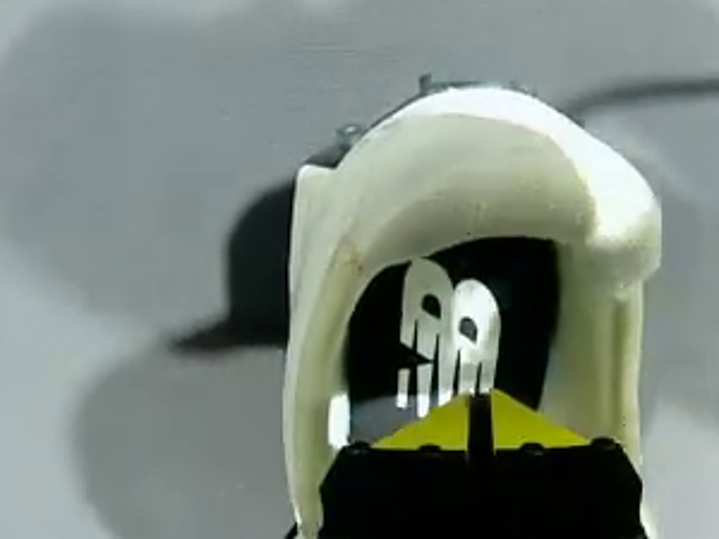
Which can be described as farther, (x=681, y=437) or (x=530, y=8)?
(x=681, y=437)

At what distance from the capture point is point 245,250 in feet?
0.579

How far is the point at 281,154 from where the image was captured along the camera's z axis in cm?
17.3

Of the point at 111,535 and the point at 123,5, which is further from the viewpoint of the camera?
the point at 111,535

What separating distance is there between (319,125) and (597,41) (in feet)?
0.381

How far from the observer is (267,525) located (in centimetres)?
18.8

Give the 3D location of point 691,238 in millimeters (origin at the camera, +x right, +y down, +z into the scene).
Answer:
(140, -11, 183)

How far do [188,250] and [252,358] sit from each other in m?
0.044

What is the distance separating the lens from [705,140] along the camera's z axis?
0.179 meters

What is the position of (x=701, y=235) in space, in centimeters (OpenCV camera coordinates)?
(14.6, -1.2, 18.3)

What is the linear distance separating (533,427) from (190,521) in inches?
6.30

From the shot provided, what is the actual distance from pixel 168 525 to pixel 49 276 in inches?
4.29

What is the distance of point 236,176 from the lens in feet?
0.569

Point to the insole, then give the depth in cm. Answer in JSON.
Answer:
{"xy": [449, 338], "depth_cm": 13.0}

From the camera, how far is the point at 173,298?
0.177 metres

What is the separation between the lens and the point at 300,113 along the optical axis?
0.172m

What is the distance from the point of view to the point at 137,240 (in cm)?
17.4

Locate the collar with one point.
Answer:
[475, 161]
